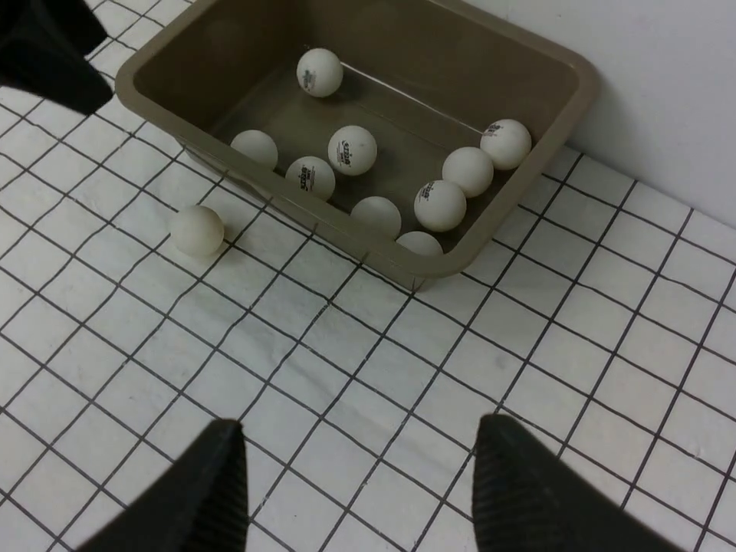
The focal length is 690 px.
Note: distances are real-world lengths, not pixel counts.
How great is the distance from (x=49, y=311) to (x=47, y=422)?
0.299 ft

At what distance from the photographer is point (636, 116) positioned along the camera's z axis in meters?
0.550

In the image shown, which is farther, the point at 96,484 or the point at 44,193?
the point at 44,193

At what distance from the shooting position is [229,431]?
0.108 metres

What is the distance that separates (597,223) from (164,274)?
1.142ft

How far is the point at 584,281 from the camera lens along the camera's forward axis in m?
0.541

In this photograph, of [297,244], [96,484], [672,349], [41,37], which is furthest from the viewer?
[297,244]

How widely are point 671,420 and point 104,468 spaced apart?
0.387m

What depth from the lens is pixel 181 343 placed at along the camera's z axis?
20.19 inches

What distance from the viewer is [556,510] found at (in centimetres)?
8.4

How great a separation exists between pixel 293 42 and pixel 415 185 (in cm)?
18.9

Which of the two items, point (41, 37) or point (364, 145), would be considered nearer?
point (41, 37)

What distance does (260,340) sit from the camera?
515 mm

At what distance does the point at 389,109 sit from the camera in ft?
2.057

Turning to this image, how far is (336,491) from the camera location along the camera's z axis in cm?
45.7

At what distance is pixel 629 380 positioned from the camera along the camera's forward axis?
500 millimetres

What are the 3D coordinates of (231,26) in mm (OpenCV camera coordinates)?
(-114, -209, 583)

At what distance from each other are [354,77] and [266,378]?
0.304 m

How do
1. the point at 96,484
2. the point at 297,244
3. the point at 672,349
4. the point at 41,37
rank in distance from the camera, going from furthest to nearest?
the point at 297,244
the point at 672,349
the point at 96,484
the point at 41,37

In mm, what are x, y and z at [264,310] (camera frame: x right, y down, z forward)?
(-79, 26, 528)

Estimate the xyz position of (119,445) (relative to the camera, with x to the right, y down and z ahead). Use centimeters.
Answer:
(-17.2, 11.7, 47.3)

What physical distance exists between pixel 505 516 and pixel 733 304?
499mm

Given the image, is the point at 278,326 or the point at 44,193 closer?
the point at 278,326
